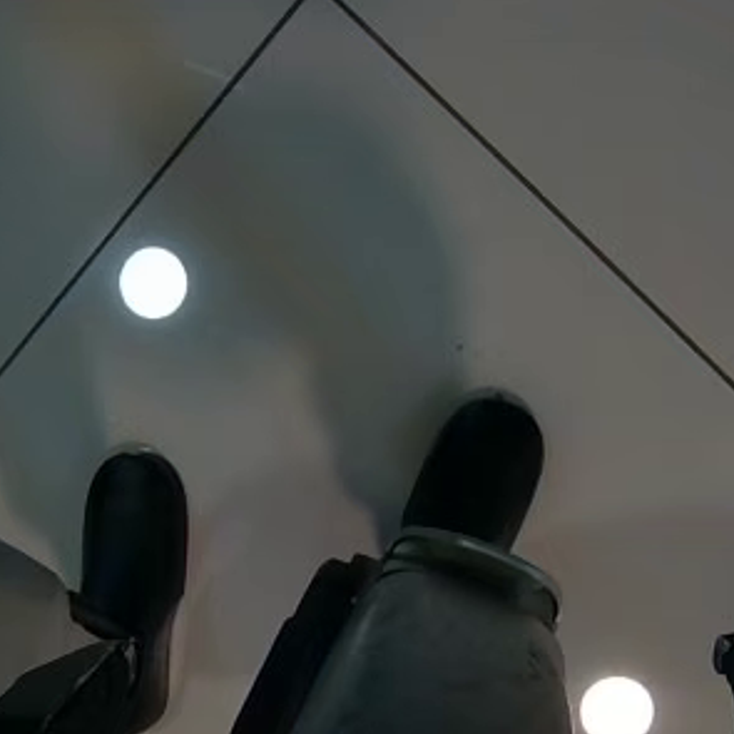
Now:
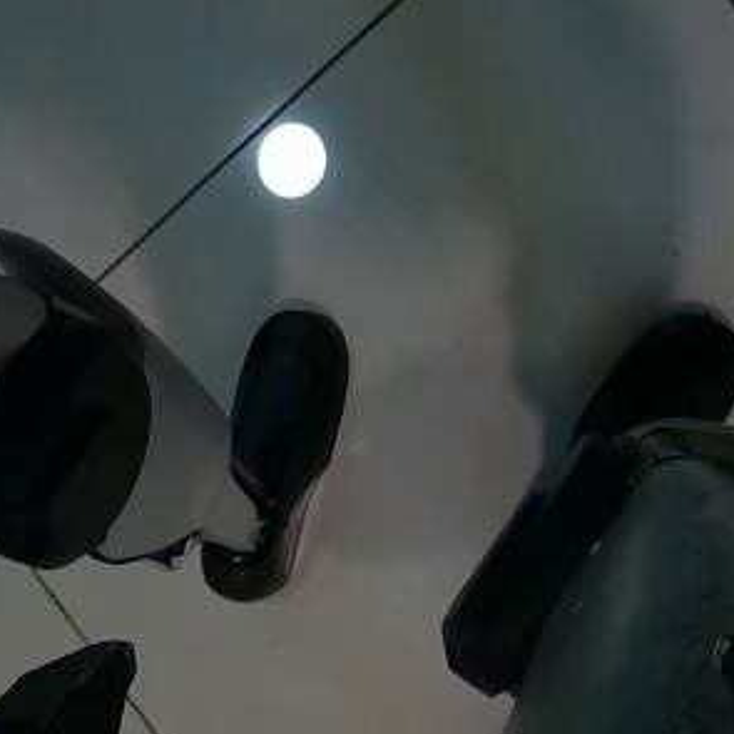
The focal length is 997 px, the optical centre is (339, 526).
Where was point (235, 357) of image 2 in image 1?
[76, 505]
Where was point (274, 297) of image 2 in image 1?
[105, 443]
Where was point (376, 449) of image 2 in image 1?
[226, 568]
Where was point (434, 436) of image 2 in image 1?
[277, 548]
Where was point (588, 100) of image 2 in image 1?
[357, 224]
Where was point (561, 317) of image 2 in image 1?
[371, 420]
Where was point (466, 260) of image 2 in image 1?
[275, 381]
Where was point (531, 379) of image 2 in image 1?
[355, 480]
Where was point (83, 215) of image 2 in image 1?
out of view
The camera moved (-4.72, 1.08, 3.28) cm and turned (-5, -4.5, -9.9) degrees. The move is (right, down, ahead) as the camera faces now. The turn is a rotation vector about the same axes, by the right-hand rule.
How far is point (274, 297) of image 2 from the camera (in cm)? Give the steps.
Match in image 1: (105, 443)
Lens distortion: small
Without the rotation = (105, 443) rotated by (5, 4.5, 9.9) degrees = (209, 324)
Disparity in x = 209 − 274 = -65 px
Pixels from centre = 209 − 339 = -130 px
Depth = (focal length × move right − pixels from centre × move ahead) / disparity = (997 × (-4.72) − (-130) × 3.28) / (-65) = (-4705.84 − (-426.4)) / (-65) = -4279.44 / (-65) = 65.8 cm
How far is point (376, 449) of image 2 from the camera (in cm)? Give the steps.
Match in image 1: (226, 568)
Lens distortion: small
Without the rotation = (226, 568) rotated by (5, 4.5, 9.9) degrees = (306, 468)
Disparity in x = 306 − 376 = -70 px
Pixels from centre = 306 − 339 = -33 px
Depth = (focal length × move right − pixels from centre × move ahead) / disparity = (997 × (-4.72) − (-33) × 3.28) / (-70) = (-4705.84 − (-108.24)) / (-70) = -4597.6 / (-70) = 65.7 cm
